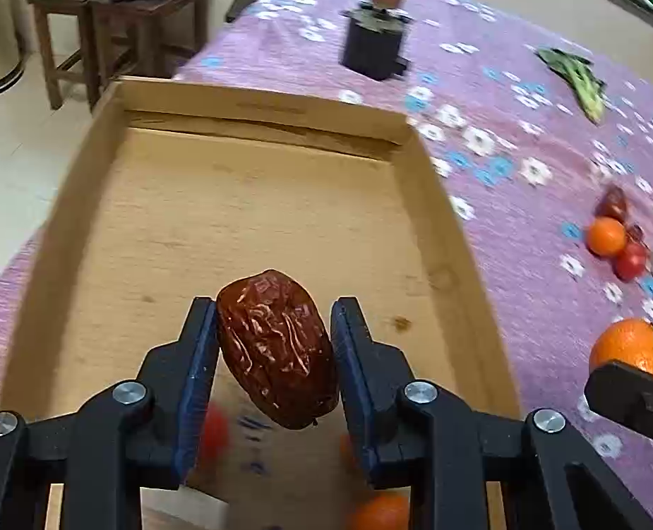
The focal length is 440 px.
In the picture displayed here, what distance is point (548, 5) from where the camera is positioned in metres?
1.09

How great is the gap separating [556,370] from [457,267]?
0.309 ft

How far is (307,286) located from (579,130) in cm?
40.2

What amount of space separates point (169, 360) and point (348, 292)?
0.15 meters

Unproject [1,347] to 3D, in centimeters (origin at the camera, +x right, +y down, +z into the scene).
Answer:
(-15.3, 4.7, 16.5)

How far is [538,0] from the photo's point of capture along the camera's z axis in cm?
109.3

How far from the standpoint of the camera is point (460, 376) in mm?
216

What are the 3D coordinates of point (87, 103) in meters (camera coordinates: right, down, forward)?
(-0.906, -0.598, 1.395)

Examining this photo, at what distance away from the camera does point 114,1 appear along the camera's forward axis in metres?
1.00

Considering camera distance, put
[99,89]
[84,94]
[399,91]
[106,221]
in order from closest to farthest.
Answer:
[106,221] < [399,91] < [99,89] < [84,94]

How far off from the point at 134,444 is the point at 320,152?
252 millimetres

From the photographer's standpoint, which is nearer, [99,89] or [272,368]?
[272,368]

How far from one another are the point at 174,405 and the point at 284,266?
15.2 centimetres

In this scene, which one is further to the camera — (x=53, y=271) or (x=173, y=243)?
(x=173, y=243)

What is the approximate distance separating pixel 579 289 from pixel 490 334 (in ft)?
0.41

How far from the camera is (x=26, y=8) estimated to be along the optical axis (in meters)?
1.33

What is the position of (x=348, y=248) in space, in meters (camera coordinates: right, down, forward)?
(0.013, -0.010, 0.250)

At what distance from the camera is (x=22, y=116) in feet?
4.22

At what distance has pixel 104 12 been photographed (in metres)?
1.01

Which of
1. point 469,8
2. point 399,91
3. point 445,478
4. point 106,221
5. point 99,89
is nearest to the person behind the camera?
point 445,478

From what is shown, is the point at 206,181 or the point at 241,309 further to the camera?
the point at 206,181

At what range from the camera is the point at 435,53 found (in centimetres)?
46.0

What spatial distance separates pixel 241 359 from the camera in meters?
0.11
